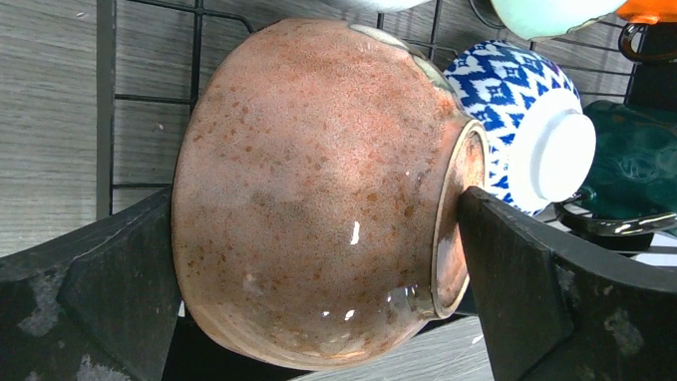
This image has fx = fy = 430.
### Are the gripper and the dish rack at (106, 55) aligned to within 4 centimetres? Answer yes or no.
No.

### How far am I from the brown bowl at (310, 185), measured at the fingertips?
4.3 centimetres.

